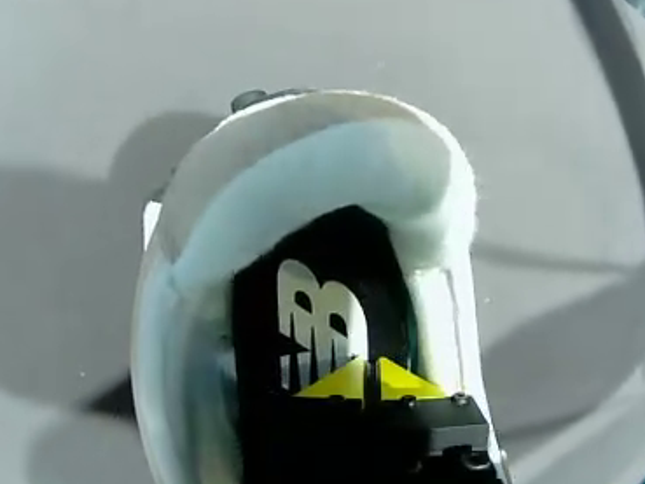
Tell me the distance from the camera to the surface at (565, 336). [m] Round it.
Around 0.20 meters.
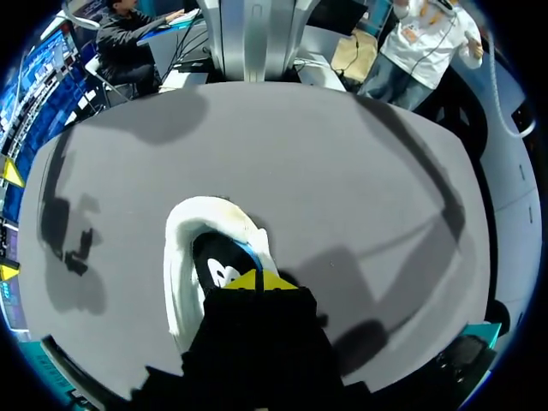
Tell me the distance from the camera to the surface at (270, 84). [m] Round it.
Around 0.29 meters.
